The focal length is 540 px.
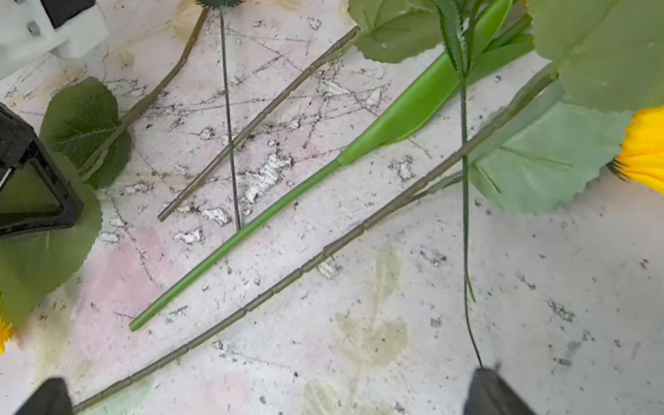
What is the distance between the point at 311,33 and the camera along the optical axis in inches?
13.21

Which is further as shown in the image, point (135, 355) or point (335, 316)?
point (135, 355)

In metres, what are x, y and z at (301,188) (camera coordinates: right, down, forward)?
(-0.018, -0.011, 0.298)

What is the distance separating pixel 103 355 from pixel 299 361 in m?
0.115

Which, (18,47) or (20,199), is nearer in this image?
(18,47)

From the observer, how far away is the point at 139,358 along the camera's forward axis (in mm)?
301

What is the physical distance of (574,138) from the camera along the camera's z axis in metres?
0.237

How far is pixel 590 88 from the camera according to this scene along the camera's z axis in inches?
9.18

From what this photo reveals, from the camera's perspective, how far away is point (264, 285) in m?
0.296

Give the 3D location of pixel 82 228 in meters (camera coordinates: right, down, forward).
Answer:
(-0.154, 0.011, 0.322)

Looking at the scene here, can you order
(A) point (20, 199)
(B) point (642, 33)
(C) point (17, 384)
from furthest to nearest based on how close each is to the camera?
(C) point (17, 384) > (A) point (20, 199) > (B) point (642, 33)

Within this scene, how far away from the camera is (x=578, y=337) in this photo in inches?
10.00

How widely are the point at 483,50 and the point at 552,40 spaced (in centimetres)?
4.0

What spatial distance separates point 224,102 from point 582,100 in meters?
0.200

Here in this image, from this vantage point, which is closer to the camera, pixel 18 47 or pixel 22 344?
pixel 18 47

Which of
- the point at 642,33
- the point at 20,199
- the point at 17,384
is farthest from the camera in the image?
the point at 17,384

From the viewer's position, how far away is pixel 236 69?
0.342m

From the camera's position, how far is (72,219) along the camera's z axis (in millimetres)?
314

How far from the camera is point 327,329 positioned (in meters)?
0.281

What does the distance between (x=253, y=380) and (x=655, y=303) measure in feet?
0.584

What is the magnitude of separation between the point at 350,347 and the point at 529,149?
0.387ft

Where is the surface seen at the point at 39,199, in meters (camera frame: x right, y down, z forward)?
(-0.167, -0.004, 0.292)

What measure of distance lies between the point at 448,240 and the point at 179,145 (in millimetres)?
171
